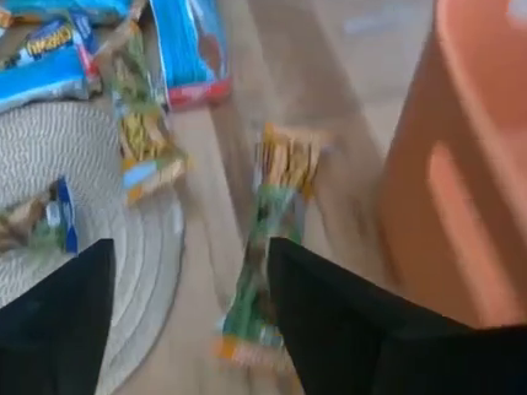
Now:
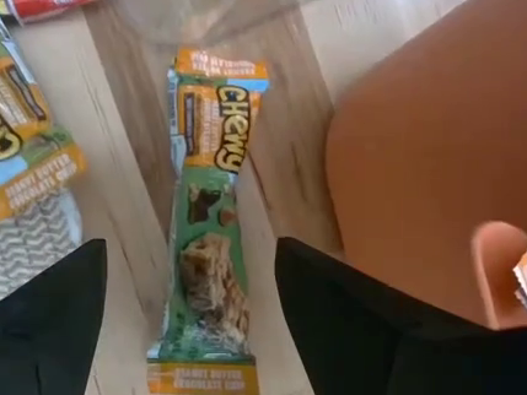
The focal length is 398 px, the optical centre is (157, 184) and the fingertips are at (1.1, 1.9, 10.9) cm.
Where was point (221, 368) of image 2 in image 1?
[268, 349]
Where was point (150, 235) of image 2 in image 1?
[230, 241]
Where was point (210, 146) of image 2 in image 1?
[278, 173]
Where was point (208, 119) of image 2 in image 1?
[278, 157]
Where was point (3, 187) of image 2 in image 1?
[141, 181]
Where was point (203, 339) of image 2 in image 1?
[258, 319]
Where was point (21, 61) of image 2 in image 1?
[166, 119]
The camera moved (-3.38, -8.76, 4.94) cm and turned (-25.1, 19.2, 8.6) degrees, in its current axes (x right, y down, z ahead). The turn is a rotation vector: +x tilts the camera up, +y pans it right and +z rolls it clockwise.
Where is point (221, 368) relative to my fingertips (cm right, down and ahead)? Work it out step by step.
Match in image 1: (268, 349)
Lens distortion: small
With the camera's turn undone = (268, 349) rotated by (25.1, -19.2, -8.6) degrees = (136, 156)
Shift in y = 156 − 368 = -212 px
Pixels from centre = 156 − 184 = -28 px
Depth = (focal length × move down − pixels from centre × move ahead) / shift = (398 × (-8.76) − (-28) × 4.94) / (-212) = (-3486.48 − (-138.32)) / (-212) = -3348.16 / (-212) = 15.8 cm
Right of the camera = (x − centre x) × depth / focal length = (221 − 157) × 15.8 / 398 = 2.5 cm
Down from the camera = (y − centre y) × depth / focal length = (368 − 184) × 15.8 / 398 = 7.3 cm
Offset = (right, down, depth) − fingertips = (2.5, 7.3, 15.8) − (1.1, 1.9, 10.9) = (1.4, 5.4, 4.9) cm
Would the fingertips close on that exact spot? no
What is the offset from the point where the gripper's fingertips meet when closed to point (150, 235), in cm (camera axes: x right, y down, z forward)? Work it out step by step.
Match in image 1: (230, 241)
Lens distortion: small
With the camera's turn undone = (230, 241) rotated by (25.1, -19.2, -8.6) degrees = (88, 60)
Shift in y = 60 − 235 = -175 px
Pixels from centre = 60 − 184 = -124 px
Depth = (focal length × move down − pixels from centre × move ahead) / shift = (398 × (-8.76) − (-124) × 4.94) / (-175) = (-3486.48 − (-612.56)) / (-175) = -2873.92 / (-175) = 16.4 cm
Right of the camera = (x − centre x) × depth / focal length = (150 − 157) × 16.4 / 398 = -0.3 cm
Down from the camera = (y − centre y) × depth / focal length = (235 − 184) × 16.4 / 398 = 2.1 cm
Offset = (right, down, depth) − fingertips = (-0.3, 2.1, 16.4) − (1.1, 1.9, 10.9) = (-1.4, 0.2, 5.5) cm
Would the fingertips close on that exact spot? no
